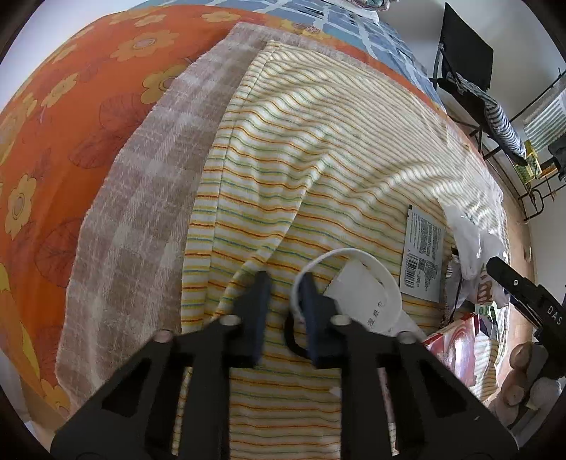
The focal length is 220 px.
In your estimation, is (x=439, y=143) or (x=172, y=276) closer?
(x=172, y=276)

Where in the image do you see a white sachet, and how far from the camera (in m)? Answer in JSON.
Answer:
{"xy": [422, 253], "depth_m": 0.165}

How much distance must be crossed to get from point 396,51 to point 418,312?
778mm

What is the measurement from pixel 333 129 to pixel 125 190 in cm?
17.2

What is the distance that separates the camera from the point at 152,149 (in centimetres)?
13.1

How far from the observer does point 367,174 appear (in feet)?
0.560

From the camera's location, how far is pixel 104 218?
106mm

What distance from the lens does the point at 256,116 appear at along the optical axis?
15.5cm

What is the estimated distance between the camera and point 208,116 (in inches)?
5.90

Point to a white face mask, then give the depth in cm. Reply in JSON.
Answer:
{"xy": [364, 294], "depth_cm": 13.3}

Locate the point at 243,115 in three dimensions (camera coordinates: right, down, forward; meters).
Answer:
(-0.031, -0.082, 0.151)

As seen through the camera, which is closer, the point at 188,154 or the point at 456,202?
the point at 188,154

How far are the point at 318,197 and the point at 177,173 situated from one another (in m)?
0.097

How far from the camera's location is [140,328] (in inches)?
3.67

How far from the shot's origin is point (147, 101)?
0.151m

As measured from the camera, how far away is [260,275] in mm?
112

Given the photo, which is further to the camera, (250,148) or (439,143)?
(439,143)

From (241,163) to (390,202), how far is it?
125 mm

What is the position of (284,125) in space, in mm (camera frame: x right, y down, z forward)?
(1, -78, 162)
